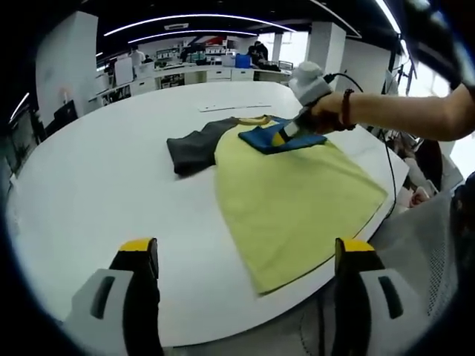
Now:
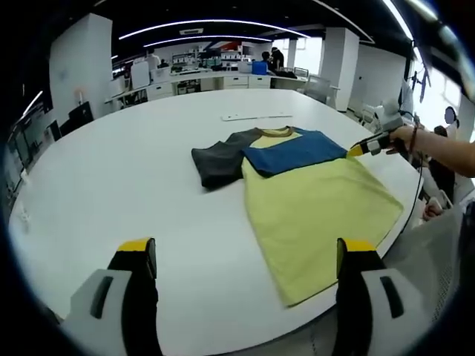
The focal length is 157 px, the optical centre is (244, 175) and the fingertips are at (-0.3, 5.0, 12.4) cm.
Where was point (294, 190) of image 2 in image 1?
[267, 176]
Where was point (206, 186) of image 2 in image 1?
[179, 173]
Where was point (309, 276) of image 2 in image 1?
[282, 263]
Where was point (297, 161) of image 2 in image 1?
[271, 147]
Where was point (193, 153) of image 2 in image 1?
[168, 143]
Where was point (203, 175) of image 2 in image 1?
[176, 162]
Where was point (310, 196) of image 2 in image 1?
[284, 181]
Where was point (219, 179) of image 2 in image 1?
[191, 166]
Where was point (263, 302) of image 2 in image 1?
[237, 292]
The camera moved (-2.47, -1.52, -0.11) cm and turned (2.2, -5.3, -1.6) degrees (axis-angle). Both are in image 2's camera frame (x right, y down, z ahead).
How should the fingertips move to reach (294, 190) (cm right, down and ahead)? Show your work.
Same point in image 1: (267, 176)
Lens distortion: too large to triangulate
Depth ≈ 28.3 cm
Right of the camera ≈ 9.3 cm
Down from the camera ≈ 2.9 cm
Offset = (right, down, depth) - fingertips = (9.3, 2.9, 28.3) - (-0.3, 5.0, 12.4) = (9.6, -2.1, 15.9) cm
Would closing now pinch that exact spot? no
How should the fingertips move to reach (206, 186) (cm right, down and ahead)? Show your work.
Same point in image 1: (179, 173)
Lens distortion: too large to triangulate
Depth ≈ 28.1 cm
Right of the camera ≈ -6.9 cm
Down from the camera ≈ 2.1 cm
Offset = (right, down, depth) - fingertips = (-6.9, 2.1, 28.1) - (-0.3, 5.0, 12.4) = (-6.6, -2.9, 15.7) cm
Would closing now pinch that exact spot? no
